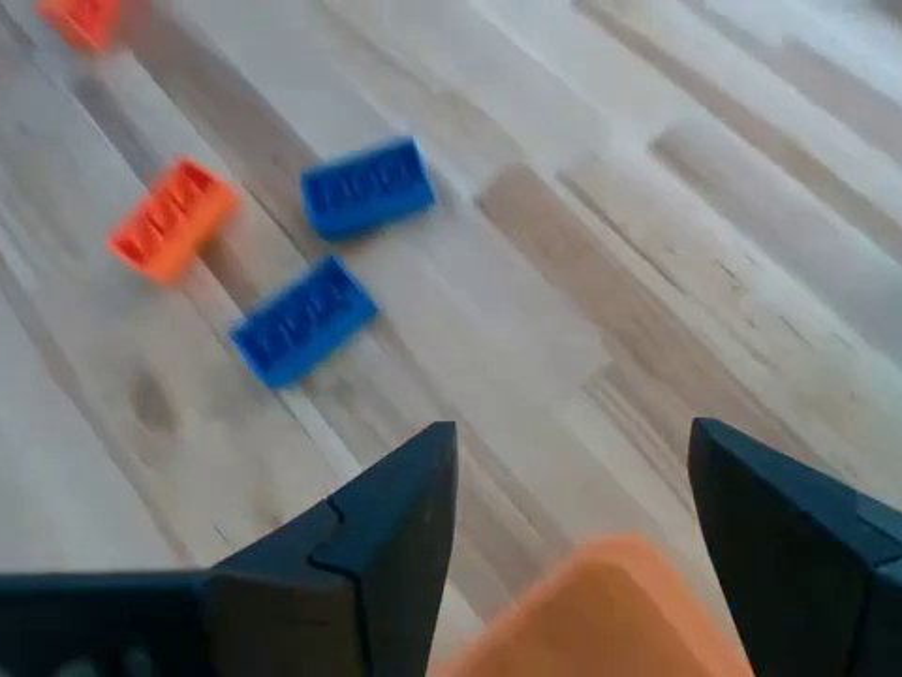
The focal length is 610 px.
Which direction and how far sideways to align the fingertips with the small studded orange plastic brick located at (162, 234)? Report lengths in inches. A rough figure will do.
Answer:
From here, 8 inches to the left.
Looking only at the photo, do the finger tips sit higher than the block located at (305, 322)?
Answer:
No.
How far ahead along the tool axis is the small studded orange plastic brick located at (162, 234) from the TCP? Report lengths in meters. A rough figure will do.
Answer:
The small studded orange plastic brick located at (162, 234): 0.23 meters.
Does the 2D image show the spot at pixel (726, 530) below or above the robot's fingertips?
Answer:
The spot at pixel (726, 530) appears below the robot's fingertips in the 2D image.
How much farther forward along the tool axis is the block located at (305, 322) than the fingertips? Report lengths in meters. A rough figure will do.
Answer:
Roughly 0.19 meters ahead of the tips.
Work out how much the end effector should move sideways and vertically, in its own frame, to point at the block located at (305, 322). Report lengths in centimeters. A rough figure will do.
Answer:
Aligning the claw with the block located at (305, 322) in the gripper's frame takes 12 centimeters to the left and 4 centimeters down.
